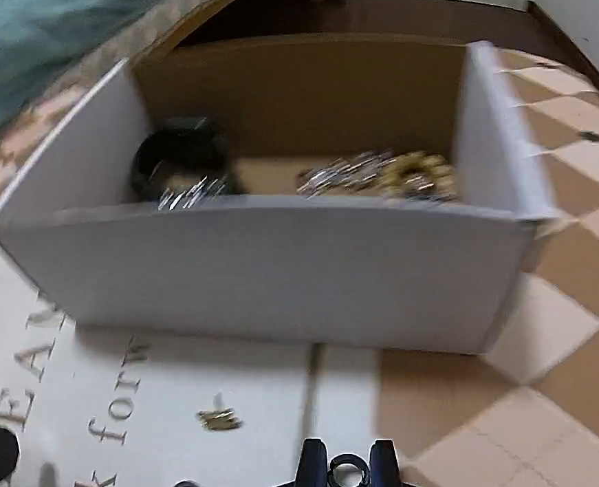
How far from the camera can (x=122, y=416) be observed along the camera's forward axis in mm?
142

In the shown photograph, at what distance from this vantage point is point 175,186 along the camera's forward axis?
22.6cm

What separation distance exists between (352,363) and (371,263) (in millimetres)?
50

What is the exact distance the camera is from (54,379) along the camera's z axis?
158 millimetres

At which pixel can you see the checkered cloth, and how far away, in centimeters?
(590, 414), 11.6 centimeters

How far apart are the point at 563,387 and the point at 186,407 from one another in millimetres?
139

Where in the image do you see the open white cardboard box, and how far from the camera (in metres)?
(268, 276), 0.123 metres

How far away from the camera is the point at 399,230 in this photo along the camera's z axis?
100 mm

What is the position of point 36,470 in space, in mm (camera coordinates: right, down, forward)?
(-112, 83, 130)

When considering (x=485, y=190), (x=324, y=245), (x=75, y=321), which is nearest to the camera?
(x=324, y=245)

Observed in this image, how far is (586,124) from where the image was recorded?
23.8cm

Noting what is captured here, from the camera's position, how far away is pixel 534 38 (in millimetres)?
1485

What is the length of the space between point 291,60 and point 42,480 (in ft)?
0.689

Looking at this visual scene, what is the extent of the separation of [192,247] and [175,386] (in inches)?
2.44

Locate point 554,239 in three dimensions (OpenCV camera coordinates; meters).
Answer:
(0.117, -0.008, 0.172)

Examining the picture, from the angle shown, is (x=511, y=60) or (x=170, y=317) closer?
(x=170, y=317)

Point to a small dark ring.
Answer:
(349, 473)

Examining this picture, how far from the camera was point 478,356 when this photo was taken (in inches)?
5.47

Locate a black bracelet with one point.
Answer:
(181,156)

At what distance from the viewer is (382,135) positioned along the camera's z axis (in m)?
0.210

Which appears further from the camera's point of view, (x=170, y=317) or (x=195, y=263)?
(x=170, y=317)
